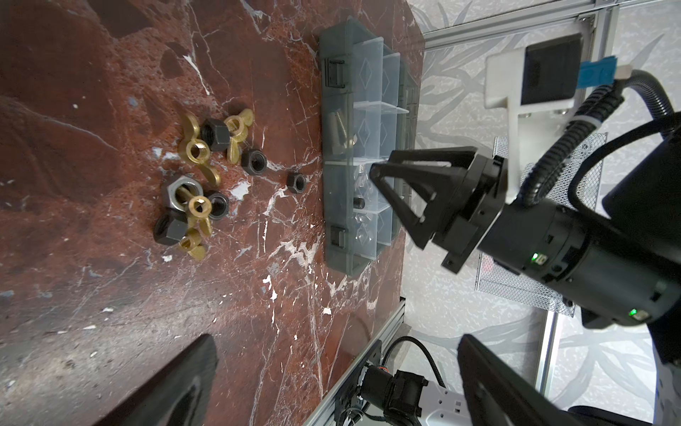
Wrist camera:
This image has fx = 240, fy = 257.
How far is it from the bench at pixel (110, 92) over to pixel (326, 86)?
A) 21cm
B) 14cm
A)
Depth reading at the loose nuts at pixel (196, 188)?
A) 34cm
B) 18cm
B)
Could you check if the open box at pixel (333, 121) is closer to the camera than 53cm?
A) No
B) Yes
B)
